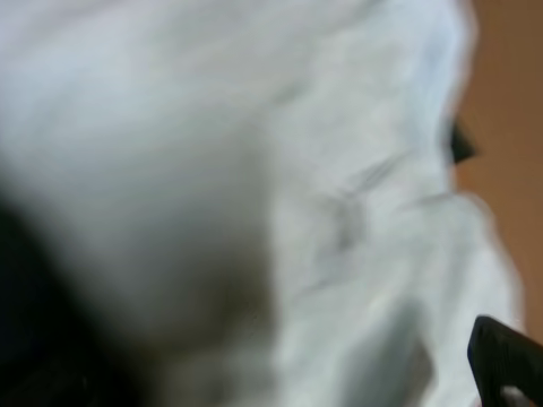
Question: Give the depth of the surface at [508, 190] relative to the camera. Measure in cm.
Answer: Around 39.8 cm

Question: nearer the camera? the surface at [529, 174] or the surface at [535, 378]
Answer: The surface at [535, 378]

Question: From where the camera stands, is the surface at [476, 92] or the surface at [534, 50] closer?
Answer: The surface at [534, 50]

Question: If I'm looking through this camera, how far away is the surface at [480, 130]? Measure in cm.
Answer: Around 38.4 cm

Question: The surface at [513, 178] — depth? Measure in cm.
Answer: Around 39.7 cm

Question: What distance separates the surface at [513, 178] from the surface at [529, 174]? Measure in cm.
Answer: Around 1.7 cm

